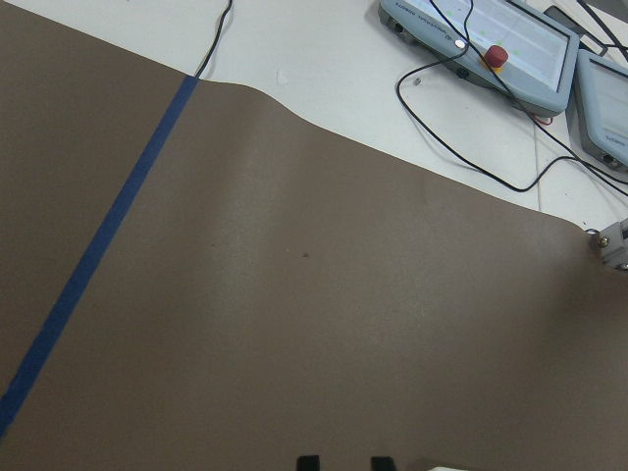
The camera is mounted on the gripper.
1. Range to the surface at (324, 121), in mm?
523 mm
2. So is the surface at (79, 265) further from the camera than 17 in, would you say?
No
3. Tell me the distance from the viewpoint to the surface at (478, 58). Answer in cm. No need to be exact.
62 cm
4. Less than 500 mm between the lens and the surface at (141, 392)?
Yes
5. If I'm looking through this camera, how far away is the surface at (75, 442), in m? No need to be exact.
0.22 m
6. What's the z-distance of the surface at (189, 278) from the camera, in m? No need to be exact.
0.27 m
